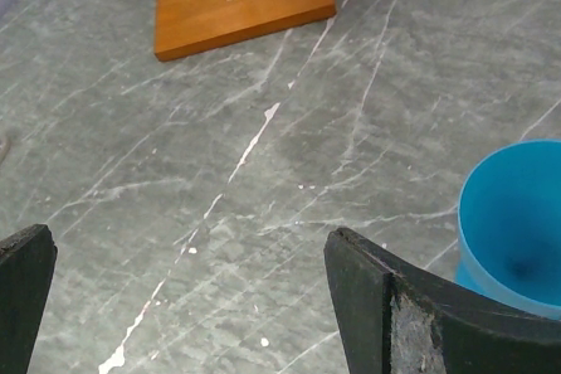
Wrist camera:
Prompt: How far does the hand need to go straight ahead to be even with the blue cup? Reply in plain English.
Response: About 9.3 cm.

Prompt: You're trying to reach the blue cup. Move left or right? Reply in plain English.
Response: From what I can see, right.

